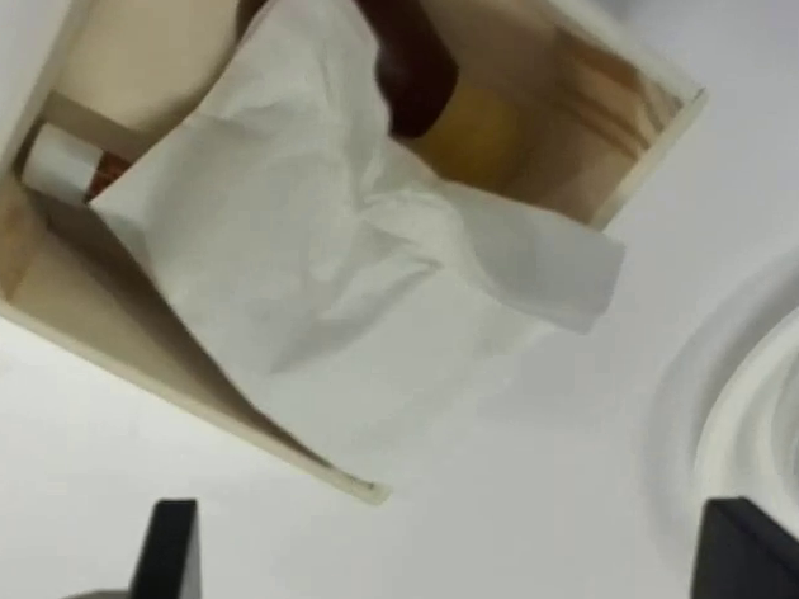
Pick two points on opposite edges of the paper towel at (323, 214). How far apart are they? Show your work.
Real size ≈ 10.8 cm
Edge pixels: (205, 97), (488, 377)
Size in the image = √((488 - 205)² + (377 - 97)²) = 398 px
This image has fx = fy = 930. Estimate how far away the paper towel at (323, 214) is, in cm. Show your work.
Distance from the camera = focal length · real size / size in the image = 930 · 10.8 / 398 = 25.2 cm
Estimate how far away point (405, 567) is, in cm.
35.1
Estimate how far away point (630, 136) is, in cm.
21.5
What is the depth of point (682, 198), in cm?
28.2
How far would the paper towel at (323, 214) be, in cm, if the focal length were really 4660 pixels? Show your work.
Distance from the camera = focal length · real size / size in the image = 4660 · 10.8 / 398 = 126.5 cm
